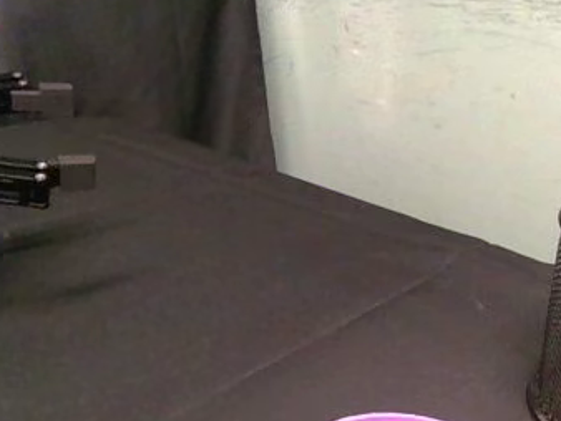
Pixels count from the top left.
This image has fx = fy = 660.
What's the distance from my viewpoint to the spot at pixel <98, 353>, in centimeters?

roughly 35.9 centimeters

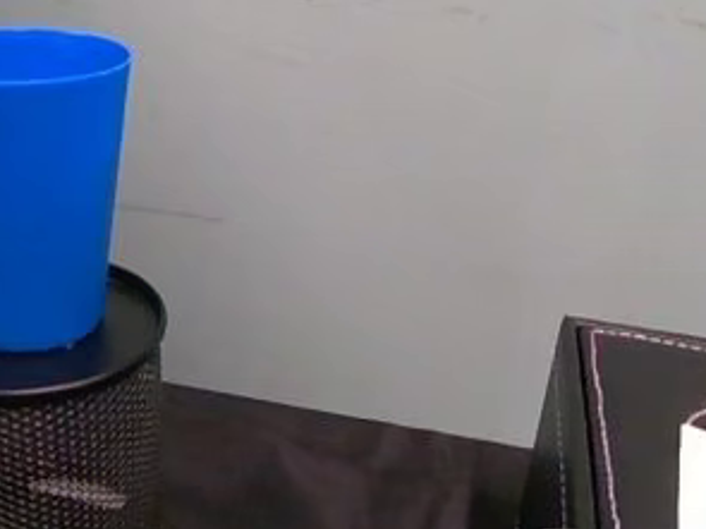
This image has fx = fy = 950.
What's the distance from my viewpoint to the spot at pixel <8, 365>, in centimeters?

roughly 25.2 centimeters

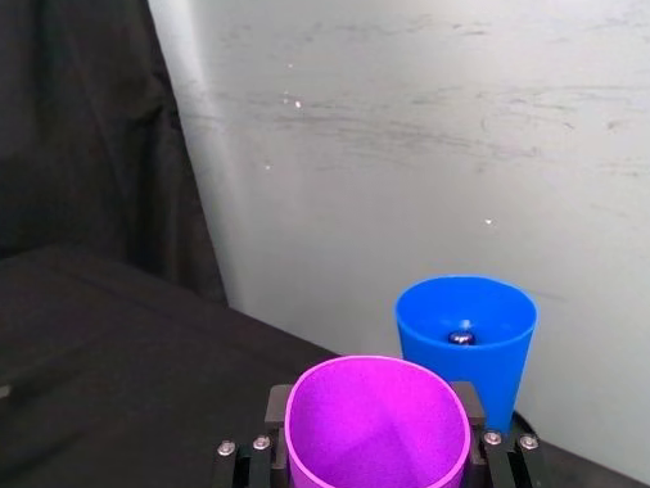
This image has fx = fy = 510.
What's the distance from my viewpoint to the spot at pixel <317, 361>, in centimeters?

roughly 49.0 centimeters

